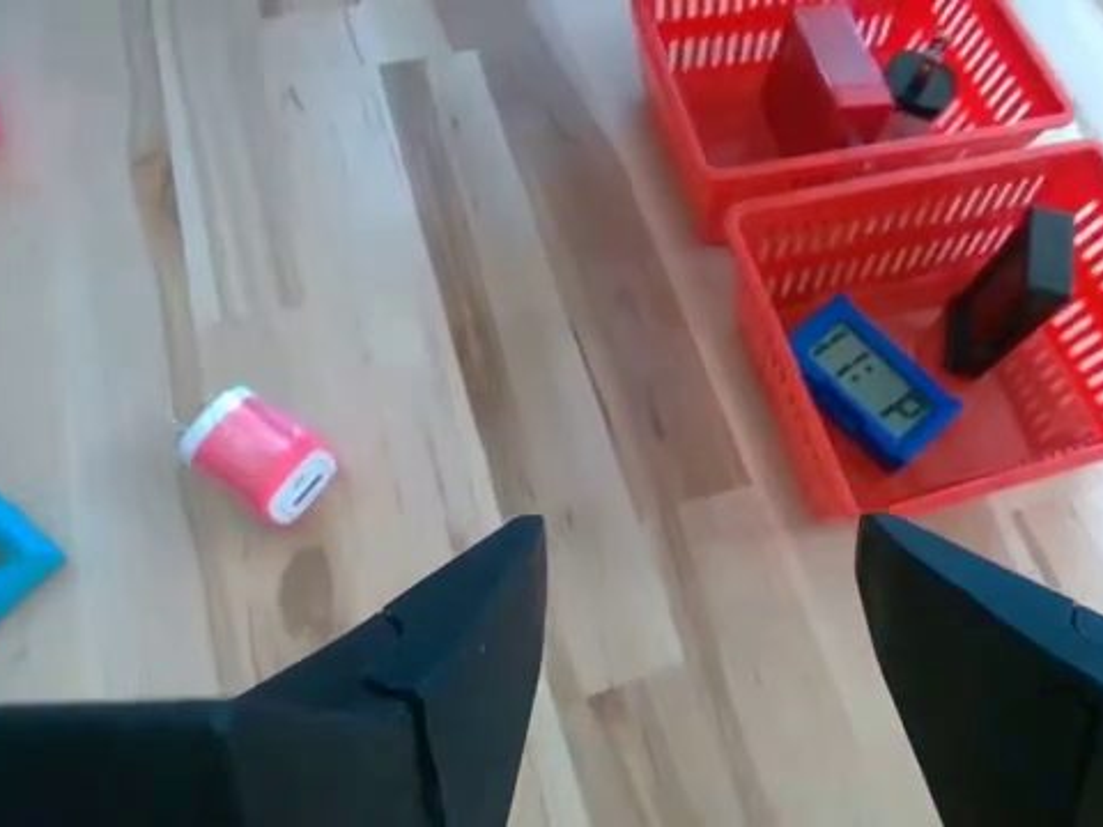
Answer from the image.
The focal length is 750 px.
Guess how far the small clock at x=878, y=398 is from the lens.
=> Depth: 11 inches.
What distance separates the red block at x=828, y=99 from the camera?
=> 11 inches from the camera.
Could a parallel gripper set to 2.6 inches close around the small clock at x=878, y=398?
=> Yep
